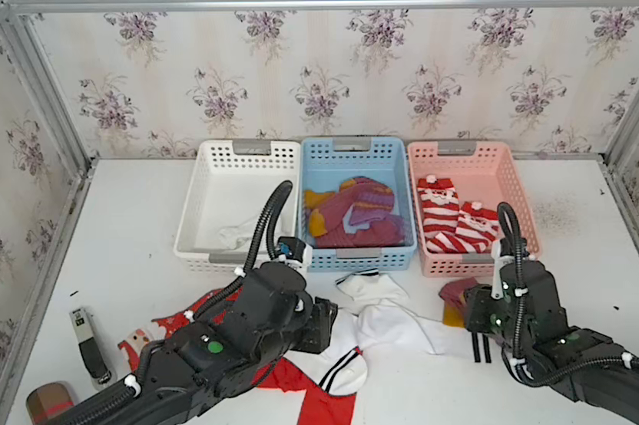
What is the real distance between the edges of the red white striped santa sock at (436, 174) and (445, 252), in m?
0.199
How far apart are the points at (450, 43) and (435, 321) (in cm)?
52.6
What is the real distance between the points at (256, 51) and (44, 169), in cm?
49.0
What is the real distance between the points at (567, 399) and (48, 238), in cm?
98.4
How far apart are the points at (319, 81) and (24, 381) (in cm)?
74.6
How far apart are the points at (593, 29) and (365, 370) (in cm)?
75.2
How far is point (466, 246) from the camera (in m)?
1.022
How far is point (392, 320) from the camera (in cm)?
95.3
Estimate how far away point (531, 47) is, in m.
1.074
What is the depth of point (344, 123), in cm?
119.7
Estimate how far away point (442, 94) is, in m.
1.159
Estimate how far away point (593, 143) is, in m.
1.250
